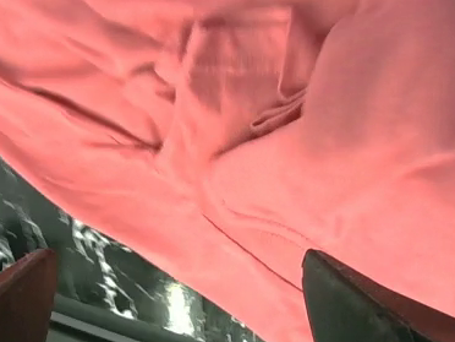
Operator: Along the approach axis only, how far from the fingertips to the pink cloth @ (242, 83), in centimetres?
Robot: 11.3 centimetres
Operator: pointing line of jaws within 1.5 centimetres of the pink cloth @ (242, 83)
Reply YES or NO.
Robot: NO
